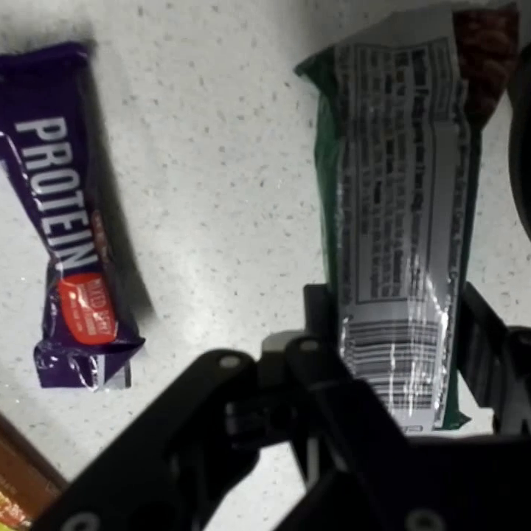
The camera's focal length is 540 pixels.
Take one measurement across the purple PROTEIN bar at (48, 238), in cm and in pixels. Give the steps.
Actual size ≈ 14.0 cm
Endpoints: (13, 54), (77, 386)
Size in the image = √((77 - 13)² + (386 - 54)²) = 338 px
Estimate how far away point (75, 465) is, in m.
0.29
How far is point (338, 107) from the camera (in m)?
0.14
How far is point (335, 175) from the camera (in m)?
0.14
